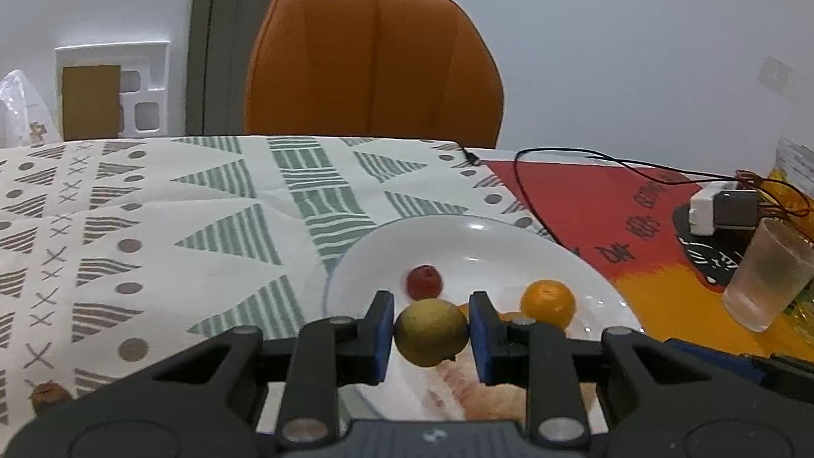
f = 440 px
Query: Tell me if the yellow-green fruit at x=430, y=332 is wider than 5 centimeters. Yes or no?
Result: No
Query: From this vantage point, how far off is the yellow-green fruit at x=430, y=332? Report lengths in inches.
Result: 5.1
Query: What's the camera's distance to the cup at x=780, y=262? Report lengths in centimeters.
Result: 31.9
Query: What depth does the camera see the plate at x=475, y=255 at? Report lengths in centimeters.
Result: 32.2
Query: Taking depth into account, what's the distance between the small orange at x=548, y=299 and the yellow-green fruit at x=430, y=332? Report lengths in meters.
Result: 0.166
